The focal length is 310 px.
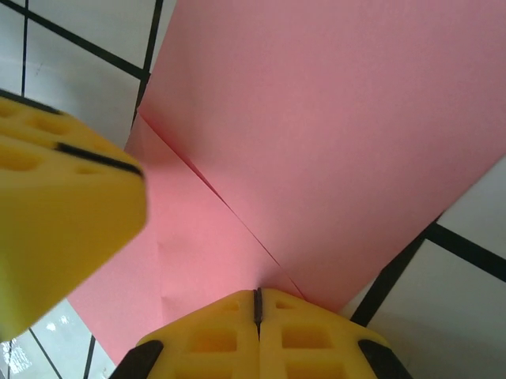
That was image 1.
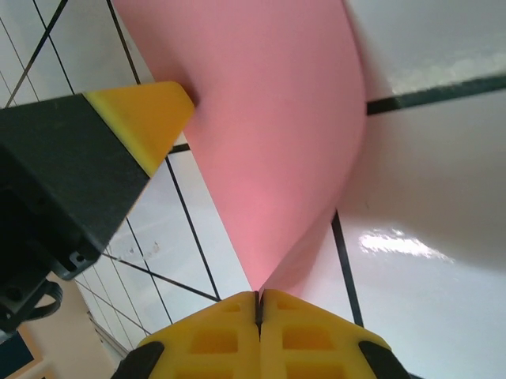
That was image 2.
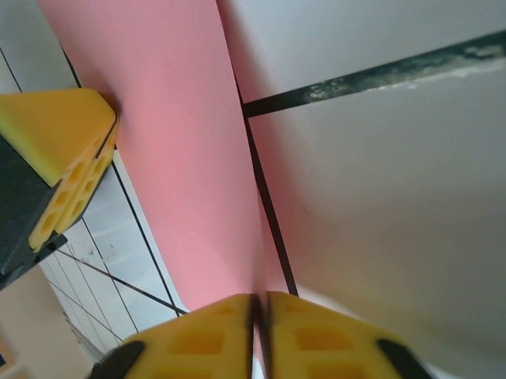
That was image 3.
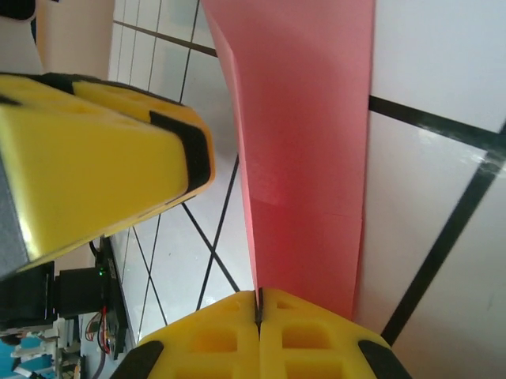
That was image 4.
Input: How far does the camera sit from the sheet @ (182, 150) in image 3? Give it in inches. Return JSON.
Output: {"value_in": 4}
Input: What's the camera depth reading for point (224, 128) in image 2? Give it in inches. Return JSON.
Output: {"value_in": 5}
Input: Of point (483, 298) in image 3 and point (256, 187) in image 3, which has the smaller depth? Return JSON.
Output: {"value": "point (483, 298) in image 3"}
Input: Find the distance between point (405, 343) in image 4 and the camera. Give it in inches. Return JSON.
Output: {"value_in": 3}
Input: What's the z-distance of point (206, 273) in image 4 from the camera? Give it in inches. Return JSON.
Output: {"value_in": 7}
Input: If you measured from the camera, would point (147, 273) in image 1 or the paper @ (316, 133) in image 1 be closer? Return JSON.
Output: {"value": "paper @ (316, 133) in image 1"}
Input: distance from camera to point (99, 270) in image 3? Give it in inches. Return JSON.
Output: {"value_in": 11}
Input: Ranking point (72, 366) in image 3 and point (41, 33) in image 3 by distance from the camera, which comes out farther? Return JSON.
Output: {"value": "point (72, 366) in image 3"}
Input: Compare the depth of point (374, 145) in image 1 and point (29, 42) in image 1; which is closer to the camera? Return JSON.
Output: {"value": "point (374, 145) in image 1"}
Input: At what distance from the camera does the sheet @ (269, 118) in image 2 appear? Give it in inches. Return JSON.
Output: {"value_in": 4}
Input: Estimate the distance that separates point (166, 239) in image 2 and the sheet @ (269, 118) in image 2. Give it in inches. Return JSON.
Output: {"value_in": 5}
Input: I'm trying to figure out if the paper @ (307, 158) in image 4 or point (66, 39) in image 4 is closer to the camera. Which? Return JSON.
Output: {"value": "paper @ (307, 158) in image 4"}
